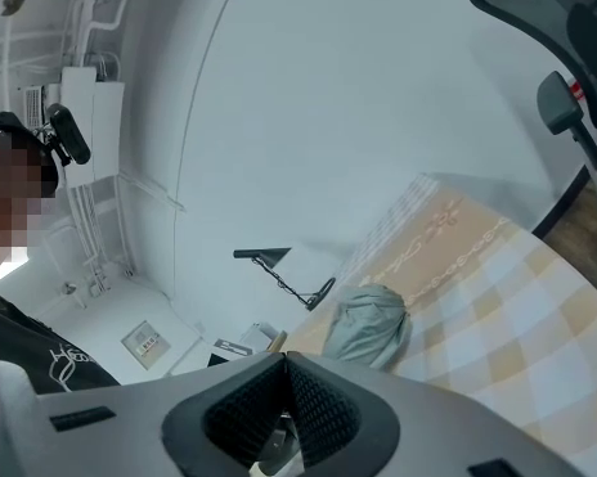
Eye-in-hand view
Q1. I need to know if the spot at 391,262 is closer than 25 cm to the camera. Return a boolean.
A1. false

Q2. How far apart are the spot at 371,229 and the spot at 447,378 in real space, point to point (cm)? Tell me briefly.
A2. 88.2 cm

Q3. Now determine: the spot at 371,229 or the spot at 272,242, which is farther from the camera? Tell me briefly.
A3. Probably the spot at 272,242.

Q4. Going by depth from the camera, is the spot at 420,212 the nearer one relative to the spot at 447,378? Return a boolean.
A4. false

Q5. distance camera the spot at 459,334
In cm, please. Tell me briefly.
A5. 15.5 cm from the camera.

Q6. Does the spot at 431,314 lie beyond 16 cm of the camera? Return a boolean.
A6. true

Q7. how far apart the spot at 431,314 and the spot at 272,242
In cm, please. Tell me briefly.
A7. Straight line: 109.9 cm.

